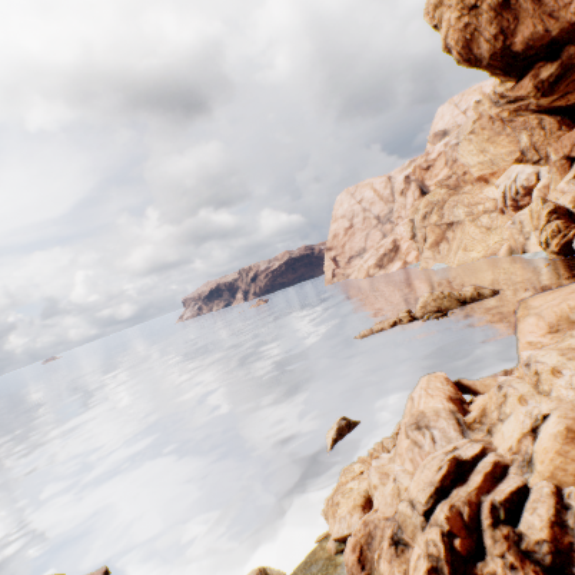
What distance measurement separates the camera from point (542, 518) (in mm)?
11621

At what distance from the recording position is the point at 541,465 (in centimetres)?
1235

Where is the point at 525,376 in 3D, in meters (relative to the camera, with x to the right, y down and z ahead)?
(7.22, 2.80, 14.62)

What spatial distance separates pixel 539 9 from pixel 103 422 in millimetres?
61849

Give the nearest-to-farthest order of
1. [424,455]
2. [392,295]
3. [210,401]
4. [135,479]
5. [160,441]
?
1. [424,455]
2. [135,479]
3. [160,441]
4. [210,401]
5. [392,295]

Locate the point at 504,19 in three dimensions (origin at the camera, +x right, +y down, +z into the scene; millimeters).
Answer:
(16269, -20320, 37323)

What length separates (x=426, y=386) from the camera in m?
17.5

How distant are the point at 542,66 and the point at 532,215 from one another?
3257 cm

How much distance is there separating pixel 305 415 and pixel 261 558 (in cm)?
1671

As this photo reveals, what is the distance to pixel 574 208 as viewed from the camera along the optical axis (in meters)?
65.6

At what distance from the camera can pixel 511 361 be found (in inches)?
1328

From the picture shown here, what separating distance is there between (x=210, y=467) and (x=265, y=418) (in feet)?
25.5

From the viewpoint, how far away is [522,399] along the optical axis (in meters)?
14.2

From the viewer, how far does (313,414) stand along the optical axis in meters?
36.2

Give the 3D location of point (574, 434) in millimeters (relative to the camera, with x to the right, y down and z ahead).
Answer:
(6997, 3659, 11796)

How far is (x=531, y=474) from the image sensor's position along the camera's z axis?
12795 millimetres

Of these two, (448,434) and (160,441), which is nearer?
(448,434)

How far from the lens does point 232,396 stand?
163 feet

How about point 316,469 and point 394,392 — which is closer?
point 316,469

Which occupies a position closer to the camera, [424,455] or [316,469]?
[424,455]

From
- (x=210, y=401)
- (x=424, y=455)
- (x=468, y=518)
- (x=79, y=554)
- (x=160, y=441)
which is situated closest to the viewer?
(x=468, y=518)

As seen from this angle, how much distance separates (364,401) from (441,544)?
23.6 metres

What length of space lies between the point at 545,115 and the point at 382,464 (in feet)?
258
